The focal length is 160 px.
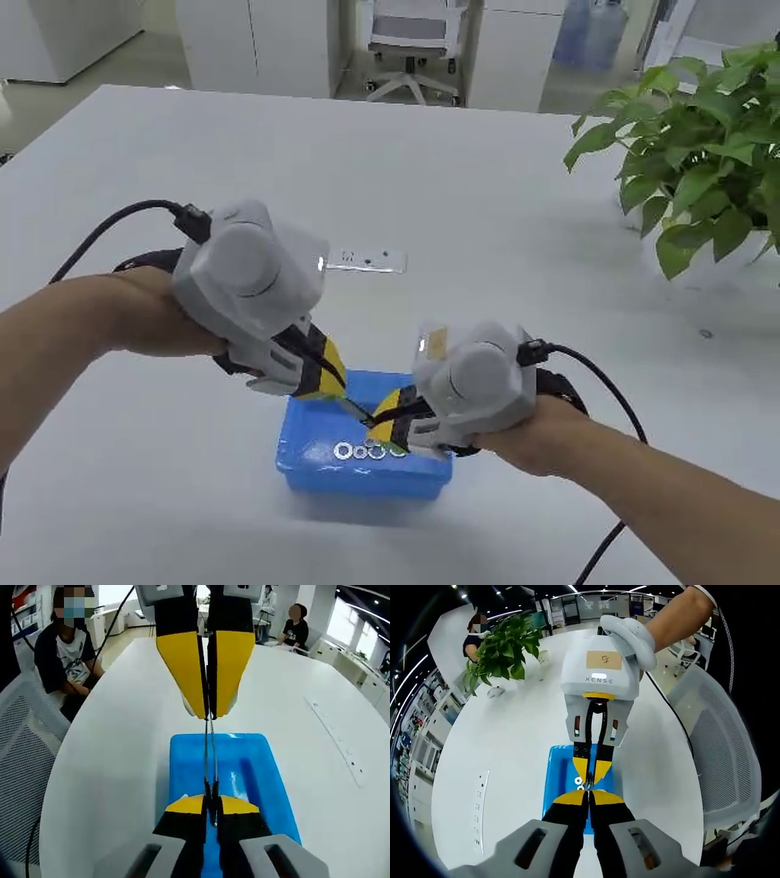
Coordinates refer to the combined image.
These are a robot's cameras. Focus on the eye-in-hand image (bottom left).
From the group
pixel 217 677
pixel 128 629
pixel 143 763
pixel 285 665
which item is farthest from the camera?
pixel 128 629

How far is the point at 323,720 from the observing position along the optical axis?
1.018ft

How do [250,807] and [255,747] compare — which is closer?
[250,807]

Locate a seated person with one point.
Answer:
[65, 644]

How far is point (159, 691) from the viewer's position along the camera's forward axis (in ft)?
1.122

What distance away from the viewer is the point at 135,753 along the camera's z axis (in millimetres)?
233

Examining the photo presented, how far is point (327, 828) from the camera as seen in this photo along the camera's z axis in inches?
5.80

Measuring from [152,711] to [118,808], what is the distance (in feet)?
0.607

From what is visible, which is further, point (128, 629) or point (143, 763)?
point (128, 629)

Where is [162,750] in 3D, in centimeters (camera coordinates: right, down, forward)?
(-4.9, 2.9, 24.0)

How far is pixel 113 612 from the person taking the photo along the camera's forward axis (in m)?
2.639

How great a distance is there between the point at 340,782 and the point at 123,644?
3.466 meters

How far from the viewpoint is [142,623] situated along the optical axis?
3516 millimetres

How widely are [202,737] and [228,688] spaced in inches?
4.60

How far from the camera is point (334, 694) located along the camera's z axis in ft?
1.389

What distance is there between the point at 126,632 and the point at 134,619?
0.454m

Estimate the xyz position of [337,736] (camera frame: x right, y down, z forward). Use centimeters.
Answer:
(34.0, 1.7, 27.5)

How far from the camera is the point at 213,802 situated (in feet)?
0.377
